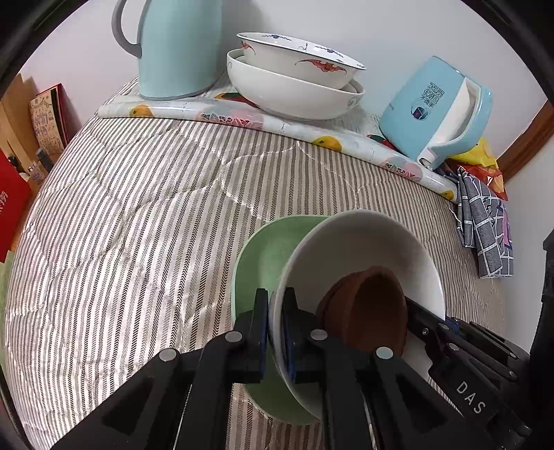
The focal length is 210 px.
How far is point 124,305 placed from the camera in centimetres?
13.1

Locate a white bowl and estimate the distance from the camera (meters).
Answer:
(360, 249), 0.133 meters

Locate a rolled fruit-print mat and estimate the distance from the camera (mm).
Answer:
(242,117), 217 mm

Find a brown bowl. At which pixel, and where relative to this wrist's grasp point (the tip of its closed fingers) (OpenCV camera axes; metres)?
[366,307], offset (0.059, 0.008, -0.010)

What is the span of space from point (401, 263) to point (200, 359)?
138 mm

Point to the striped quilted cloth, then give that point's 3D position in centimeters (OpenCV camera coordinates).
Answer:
(131,215), at (-13.0, -2.4, 16.3)

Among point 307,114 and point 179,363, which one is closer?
point 179,363

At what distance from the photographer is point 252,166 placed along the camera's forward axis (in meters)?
0.21

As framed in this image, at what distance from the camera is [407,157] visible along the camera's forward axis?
0.26 meters

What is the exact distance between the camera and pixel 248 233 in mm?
180

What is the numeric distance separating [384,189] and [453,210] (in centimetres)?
19.4

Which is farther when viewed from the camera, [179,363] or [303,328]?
[303,328]

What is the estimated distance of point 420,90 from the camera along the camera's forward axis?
0.681 feet

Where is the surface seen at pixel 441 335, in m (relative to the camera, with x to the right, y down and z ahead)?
(0.100, 0.056, 0.088)

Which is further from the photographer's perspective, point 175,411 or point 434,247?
point 434,247

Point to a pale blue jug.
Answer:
(176, 48)

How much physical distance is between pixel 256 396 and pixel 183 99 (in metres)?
0.33

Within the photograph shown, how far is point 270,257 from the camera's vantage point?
13.7 centimetres

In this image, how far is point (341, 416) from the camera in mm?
41

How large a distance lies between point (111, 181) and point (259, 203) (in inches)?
6.34

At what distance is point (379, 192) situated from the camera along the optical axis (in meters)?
0.24

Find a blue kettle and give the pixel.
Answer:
(440,110)

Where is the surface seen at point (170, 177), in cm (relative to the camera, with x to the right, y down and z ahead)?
(-10.2, -6.2, 18.5)
